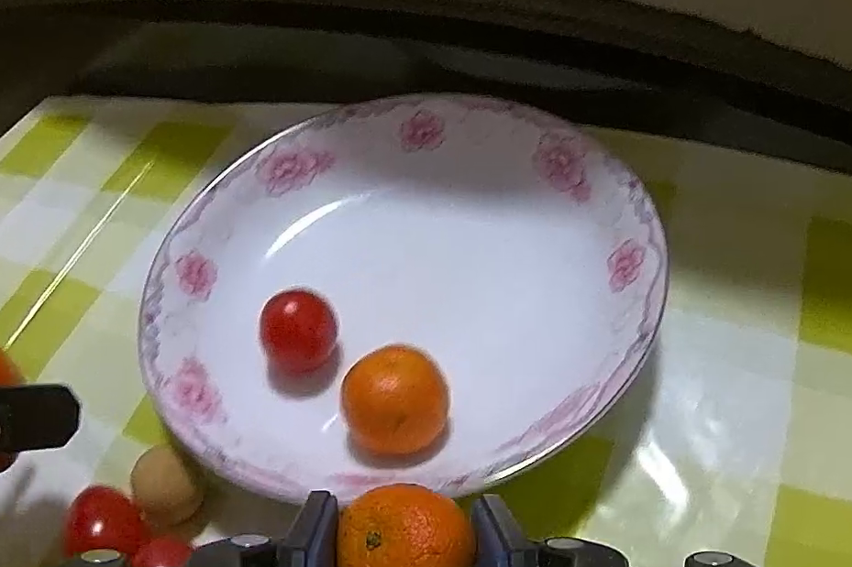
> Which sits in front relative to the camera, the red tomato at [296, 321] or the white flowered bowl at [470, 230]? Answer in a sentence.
Of the white flowered bowl at [470, 230] and the red tomato at [296, 321], the one nearer the lens is the red tomato.
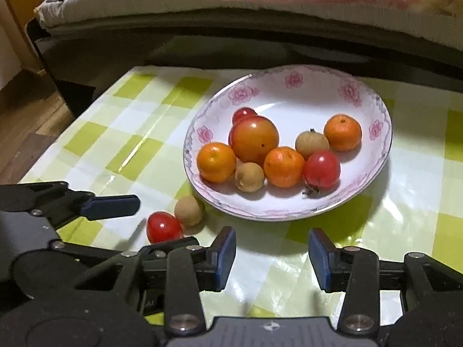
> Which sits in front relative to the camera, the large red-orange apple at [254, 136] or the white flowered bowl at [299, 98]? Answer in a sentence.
Of the white flowered bowl at [299, 98] and the large red-orange apple at [254, 136], the one nearer the lens is the large red-orange apple.
